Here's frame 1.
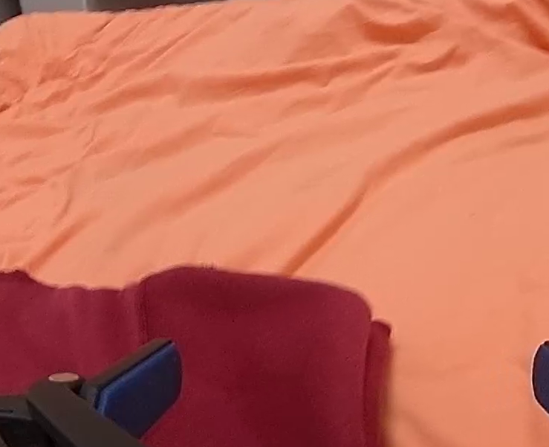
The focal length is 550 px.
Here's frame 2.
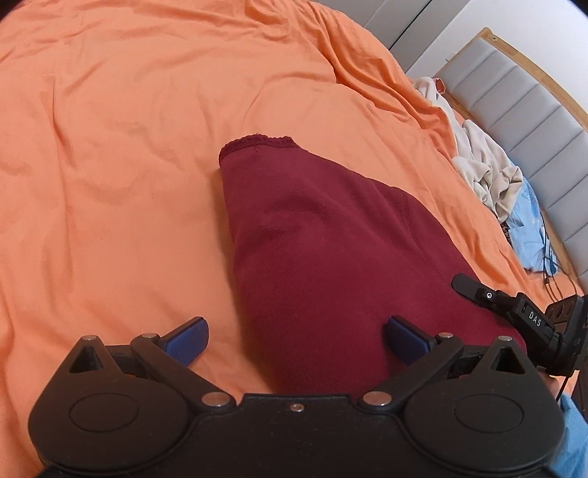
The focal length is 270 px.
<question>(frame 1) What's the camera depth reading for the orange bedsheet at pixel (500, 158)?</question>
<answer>about 42.9 cm</answer>
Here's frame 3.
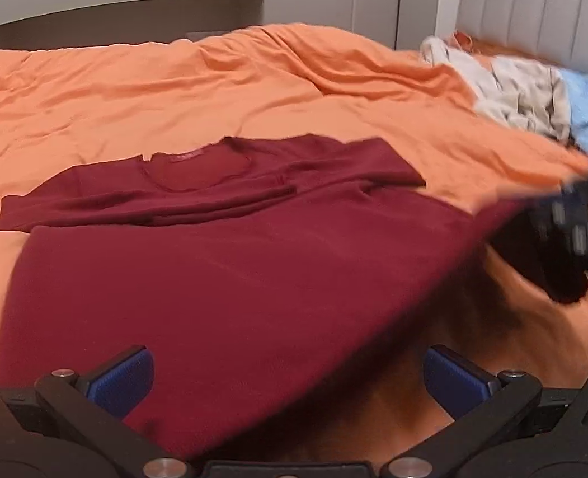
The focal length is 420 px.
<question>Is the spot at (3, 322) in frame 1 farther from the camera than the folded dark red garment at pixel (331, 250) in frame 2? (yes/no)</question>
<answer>yes</answer>
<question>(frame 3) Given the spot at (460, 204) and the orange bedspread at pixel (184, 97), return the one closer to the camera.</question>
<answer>the spot at (460, 204)</answer>
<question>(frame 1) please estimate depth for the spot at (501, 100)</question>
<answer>about 51.6 cm</answer>
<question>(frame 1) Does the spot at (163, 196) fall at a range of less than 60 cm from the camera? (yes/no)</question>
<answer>yes</answer>
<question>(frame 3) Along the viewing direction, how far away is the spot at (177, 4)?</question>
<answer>about 177.3 cm</answer>
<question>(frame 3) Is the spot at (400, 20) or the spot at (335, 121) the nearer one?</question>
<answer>the spot at (335, 121)</answer>
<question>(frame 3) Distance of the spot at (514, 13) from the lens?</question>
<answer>about 130.8 cm</answer>
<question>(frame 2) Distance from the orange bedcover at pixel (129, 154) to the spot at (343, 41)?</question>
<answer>about 68.2 cm</answer>
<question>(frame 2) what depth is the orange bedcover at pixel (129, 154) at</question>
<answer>about 19.5 cm</answer>
